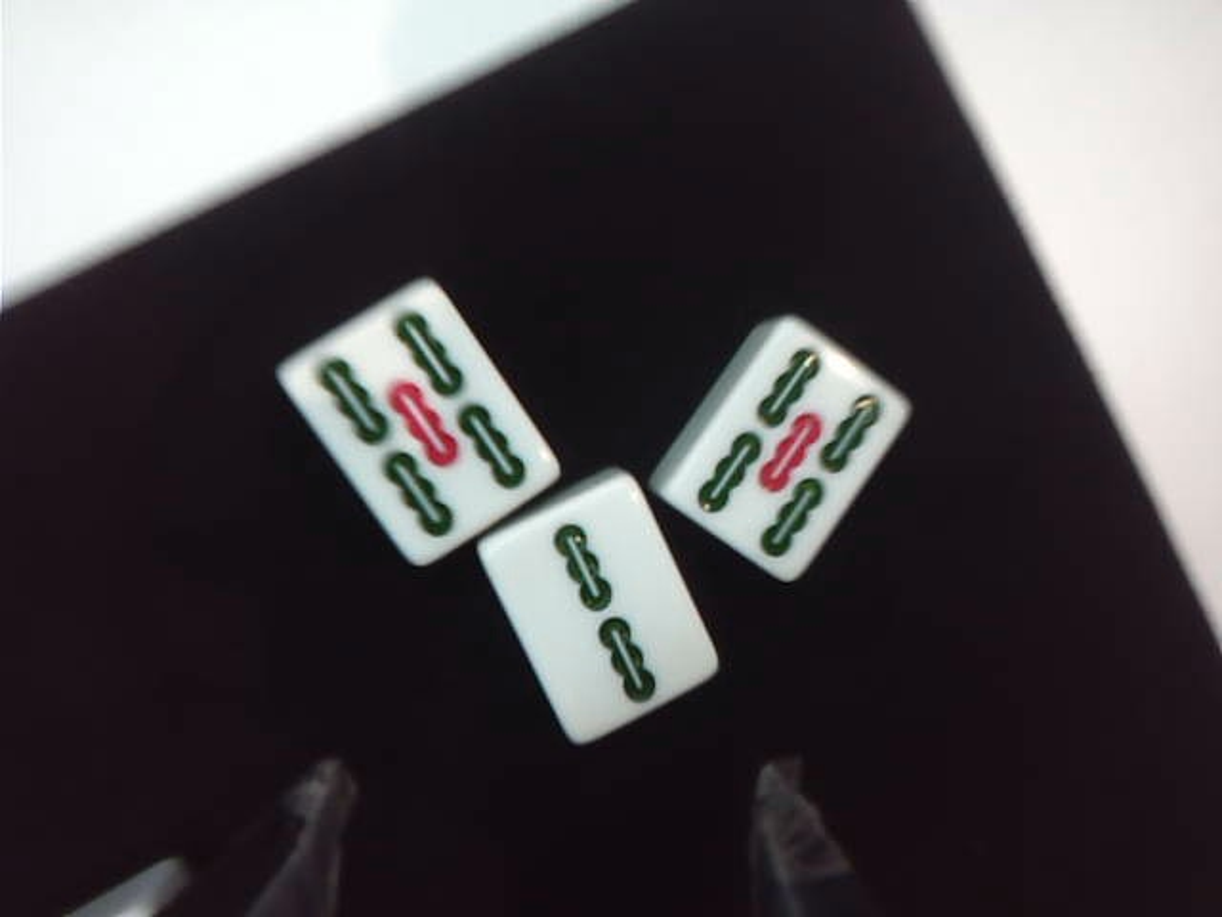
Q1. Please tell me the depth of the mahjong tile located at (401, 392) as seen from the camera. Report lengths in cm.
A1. 16cm.

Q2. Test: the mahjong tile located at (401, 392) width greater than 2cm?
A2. Yes.

